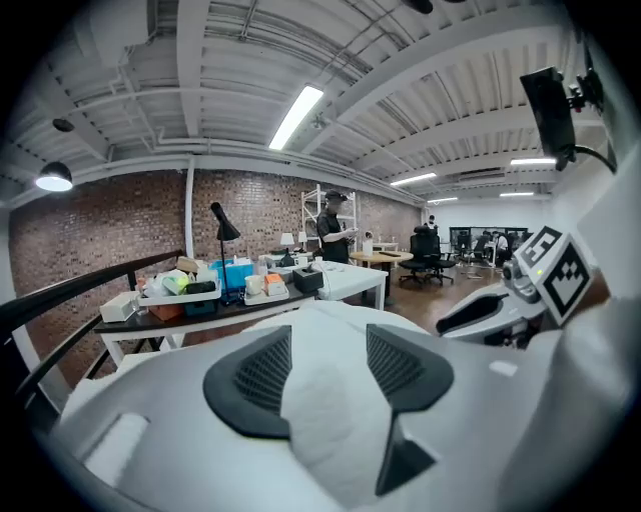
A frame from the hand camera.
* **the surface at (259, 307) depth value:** 2ft
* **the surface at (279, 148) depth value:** 6ft
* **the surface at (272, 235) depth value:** 9ft
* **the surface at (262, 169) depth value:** 8ft
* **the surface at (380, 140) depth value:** 8ft
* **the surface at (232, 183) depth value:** 8ft
